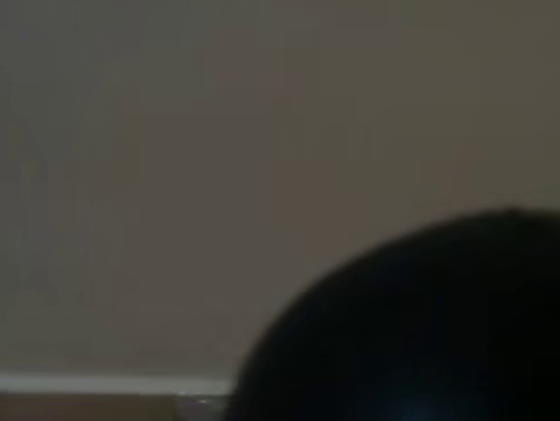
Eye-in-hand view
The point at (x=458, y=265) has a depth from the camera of 8.0 centimeters.
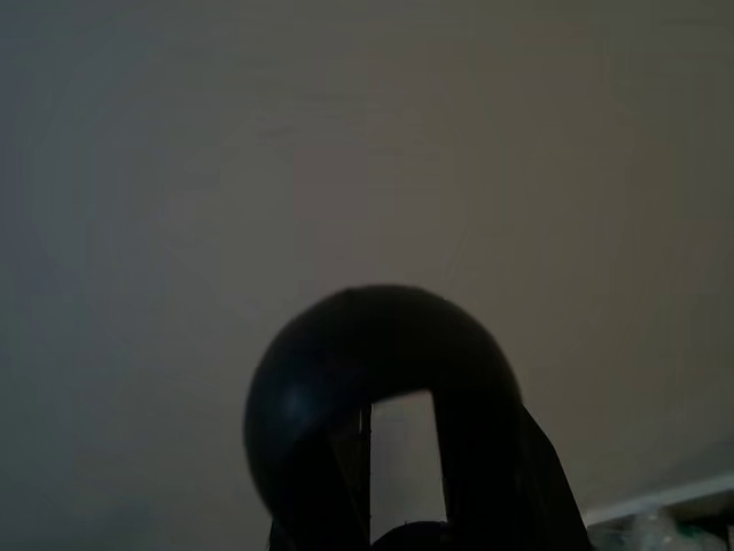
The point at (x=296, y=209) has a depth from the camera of 25.0 centimeters.
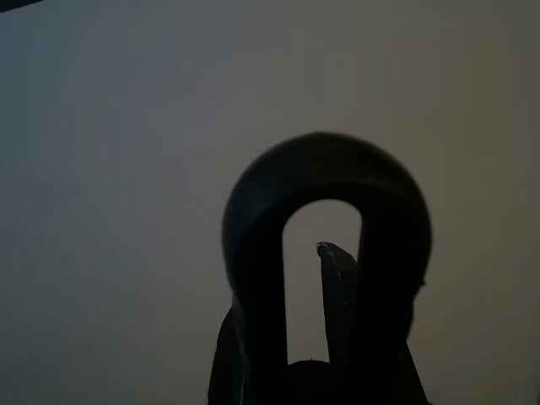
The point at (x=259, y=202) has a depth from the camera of 13.5 centimeters.
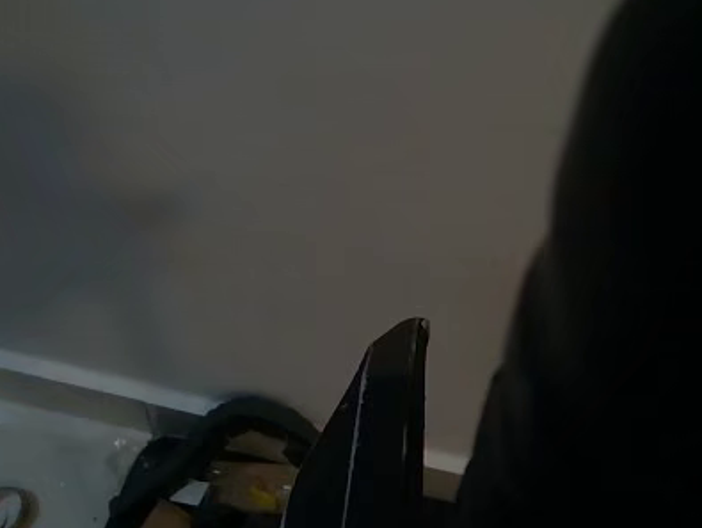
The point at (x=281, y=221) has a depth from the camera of 36.3 centimeters.
